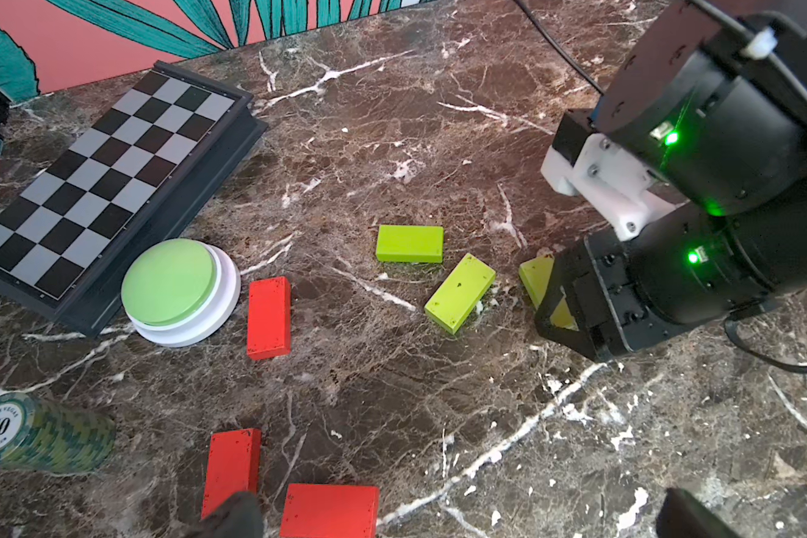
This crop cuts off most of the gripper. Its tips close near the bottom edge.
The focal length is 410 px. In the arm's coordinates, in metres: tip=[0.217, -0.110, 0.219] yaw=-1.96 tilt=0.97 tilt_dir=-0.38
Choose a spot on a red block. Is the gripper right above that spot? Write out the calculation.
Red block: at (269, 317)
Going straight down, the gripper lands at: (460, 515)
Offset right in the image ~ -0.152 m
Offset up in the image ~ 0.132 m
Image right, in the arm's axes = (cos(yaw), sin(yaw)) = (cos(-1.96), sin(-1.96)) = (-0.379, -0.925)
Image up, in the arm's axes = (-sin(yaw), cos(yaw)) = (0.925, -0.379)
Move = offset right * image right + offset up * image up = -0.152 * (-0.379, -0.925) + 0.132 * (0.925, -0.379) = (0.180, 0.091) m
Goal = tip + move = (0.217, -0.110) + (0.180, 0.091) = (0.397, -0.019) m
Distance to move = sqrt(0.180**2 + 0.091**2) = 0.202 m
Lined up (within 0.02 m)? 0.202 >= 0.02, so no
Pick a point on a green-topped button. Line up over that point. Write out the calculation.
Green-topped button: at (169, 281)
Going straight down, the gripper lands at: (460, 515)
Offset right in the image ~ -0.229 m
Offset up in the image ~ 0.153 m
Image right, in the arm's axes = (cos(yaw), sin(yaw)) = (cos(-1.96), sin(-1.96)) = (-0.379, -0.925)
Image up, in the arm's axes = (-sin(yaw), cos(yaw)) = (0.925, -0.379)
Move = offset right * image right + offset up * image up = -0.229 * (-0.379, -0.925) + 0.153 * (0.925, -0.379) = (0.228, 0.154) m
Goal = tip + move = (0.217, -0.110) + (0.228, 0.154) = (0.445, 0.044) m
Distance to move = sqrt(0.228**2 + 0.154**2) = 0.275 m
Lined up to begin with (within 0.02 m)? 0.275 >= 0.02, so no
